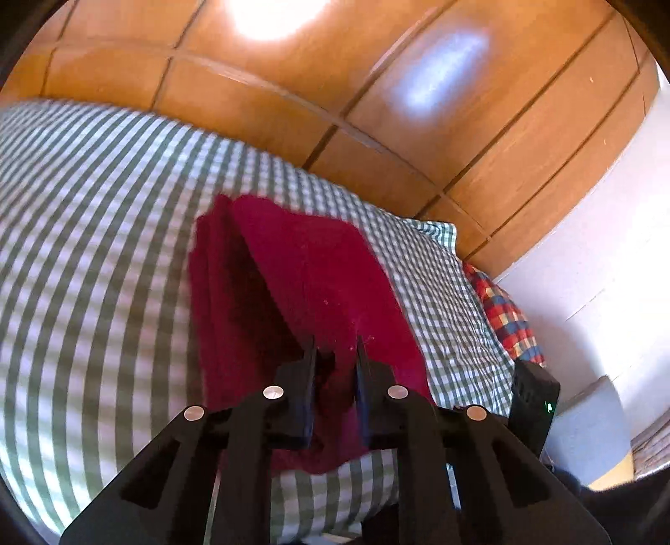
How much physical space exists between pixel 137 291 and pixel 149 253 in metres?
0.049

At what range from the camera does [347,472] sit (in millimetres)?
192

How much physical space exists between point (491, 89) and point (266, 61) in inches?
21.47

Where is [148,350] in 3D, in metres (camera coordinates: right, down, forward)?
(-0.153, 0.058, 0.166)

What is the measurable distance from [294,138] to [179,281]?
1.419 feet

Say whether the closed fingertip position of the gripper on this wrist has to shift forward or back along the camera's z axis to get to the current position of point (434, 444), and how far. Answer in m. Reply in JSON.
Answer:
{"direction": "back", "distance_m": 0.077}

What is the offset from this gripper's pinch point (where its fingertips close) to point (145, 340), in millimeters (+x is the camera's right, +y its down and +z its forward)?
(-158, 16, 39)

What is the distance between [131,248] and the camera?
0.675ft

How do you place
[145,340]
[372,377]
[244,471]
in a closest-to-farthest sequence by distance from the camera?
[244,471], [372,377], [145,340]

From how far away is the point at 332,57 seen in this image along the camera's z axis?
0.375 meters

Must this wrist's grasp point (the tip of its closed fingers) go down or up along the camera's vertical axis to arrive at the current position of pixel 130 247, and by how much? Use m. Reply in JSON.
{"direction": "up", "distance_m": 0.069}

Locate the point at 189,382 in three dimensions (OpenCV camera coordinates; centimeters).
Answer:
(-11.8, 8.3, 17.4)

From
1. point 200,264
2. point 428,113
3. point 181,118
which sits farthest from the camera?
point 428,113

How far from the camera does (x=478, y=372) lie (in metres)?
0.471

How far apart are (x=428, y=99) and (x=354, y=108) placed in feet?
0.599

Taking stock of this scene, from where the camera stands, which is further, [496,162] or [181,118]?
[496,162]

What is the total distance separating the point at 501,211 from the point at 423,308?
2.158ft

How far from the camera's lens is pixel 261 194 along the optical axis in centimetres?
38.7

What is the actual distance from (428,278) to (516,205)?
60.4cm

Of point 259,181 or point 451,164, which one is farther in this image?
point 451,164

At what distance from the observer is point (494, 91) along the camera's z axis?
43.8cm

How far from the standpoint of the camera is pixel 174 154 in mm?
320

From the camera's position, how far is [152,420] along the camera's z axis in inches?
5.32

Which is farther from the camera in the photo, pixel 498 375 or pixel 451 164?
pixel 451 164

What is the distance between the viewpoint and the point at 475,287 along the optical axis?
0.751m

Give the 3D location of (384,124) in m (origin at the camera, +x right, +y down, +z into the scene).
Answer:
(0.116, -0.363, 0.521)

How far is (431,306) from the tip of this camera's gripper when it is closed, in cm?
43.1
